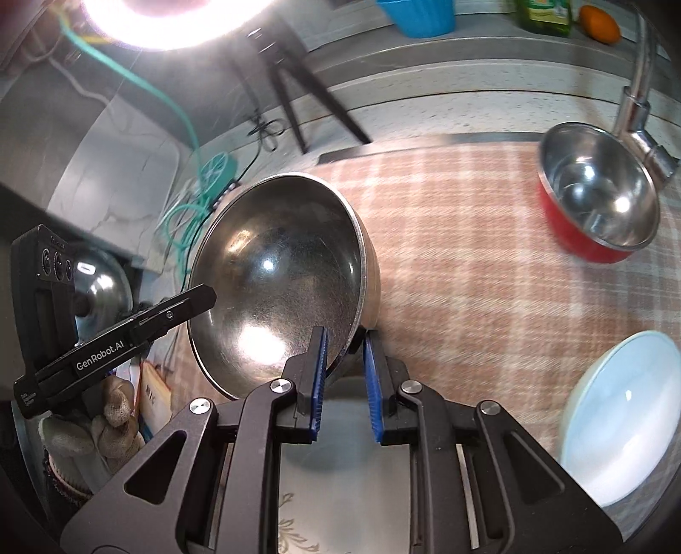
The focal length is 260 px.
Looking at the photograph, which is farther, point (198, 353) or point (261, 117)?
point (261, 117)

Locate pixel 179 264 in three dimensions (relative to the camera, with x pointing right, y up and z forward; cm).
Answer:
(-31.7, 0.9, 44.7)

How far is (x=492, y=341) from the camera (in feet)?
0.515

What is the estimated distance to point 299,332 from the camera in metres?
0.165

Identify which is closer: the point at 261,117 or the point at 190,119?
the point at 261,117

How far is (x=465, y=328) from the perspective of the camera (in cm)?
16.9

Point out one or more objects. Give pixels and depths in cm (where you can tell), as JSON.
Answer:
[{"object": "red-sided bowl", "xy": [596, 200]}, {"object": "pale blue bowl", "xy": [626, 414]}, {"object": "flowered plate", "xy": [341, 490], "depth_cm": 15.4}]

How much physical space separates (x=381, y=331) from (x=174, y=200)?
0.523 meters

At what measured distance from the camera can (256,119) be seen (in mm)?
313

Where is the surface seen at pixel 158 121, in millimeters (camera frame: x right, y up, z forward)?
(-420, 339, 422)

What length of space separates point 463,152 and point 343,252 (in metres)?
0.169

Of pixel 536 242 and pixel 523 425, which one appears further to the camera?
pixel 536 242

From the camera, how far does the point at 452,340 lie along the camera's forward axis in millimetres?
171

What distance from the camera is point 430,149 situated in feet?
0.780

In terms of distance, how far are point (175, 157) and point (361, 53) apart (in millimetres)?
478

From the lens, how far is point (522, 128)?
0.222m

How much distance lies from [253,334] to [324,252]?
7.8cm

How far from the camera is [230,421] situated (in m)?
0.065
